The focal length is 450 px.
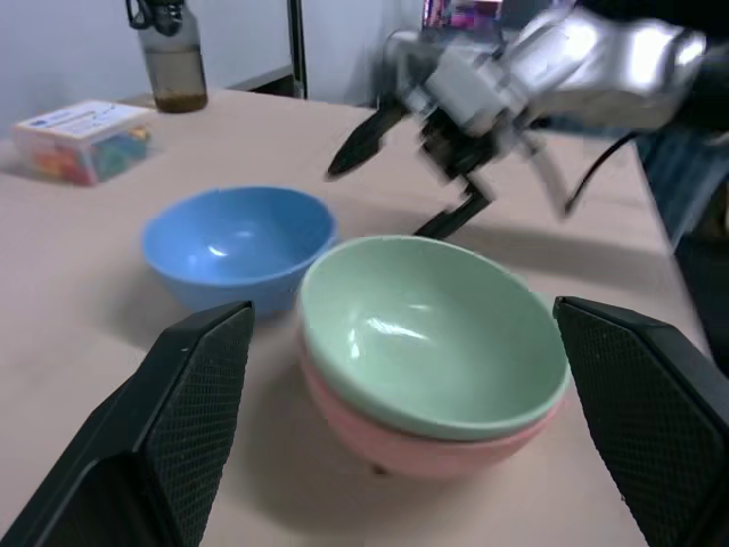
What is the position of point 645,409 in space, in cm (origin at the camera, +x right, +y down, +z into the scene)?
(4.4, 2.1, 7.0)

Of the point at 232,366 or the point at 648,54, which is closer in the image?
the point at 232,366

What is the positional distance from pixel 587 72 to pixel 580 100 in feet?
0.059

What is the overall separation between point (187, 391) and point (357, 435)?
142 mm

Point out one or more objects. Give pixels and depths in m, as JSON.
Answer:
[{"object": "pink bowl", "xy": [426, 448], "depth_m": 0.182}]

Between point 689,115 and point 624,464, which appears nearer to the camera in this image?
point 624,464

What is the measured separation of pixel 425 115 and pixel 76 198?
41.5 cm

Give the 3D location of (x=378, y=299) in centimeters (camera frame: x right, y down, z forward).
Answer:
(0.9, 1.5, 29.0)

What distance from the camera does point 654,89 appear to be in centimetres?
29.7

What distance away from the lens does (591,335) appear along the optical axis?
0.291ft

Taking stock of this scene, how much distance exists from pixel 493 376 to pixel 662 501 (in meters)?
0.191

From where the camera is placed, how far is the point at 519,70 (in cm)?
29.3

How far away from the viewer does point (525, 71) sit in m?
0.293

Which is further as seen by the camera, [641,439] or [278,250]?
[278,250]

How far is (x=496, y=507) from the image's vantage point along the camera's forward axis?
224mm

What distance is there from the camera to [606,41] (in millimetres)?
297

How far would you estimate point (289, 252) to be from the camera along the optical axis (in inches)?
14.62

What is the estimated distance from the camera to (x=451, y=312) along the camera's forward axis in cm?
28.9
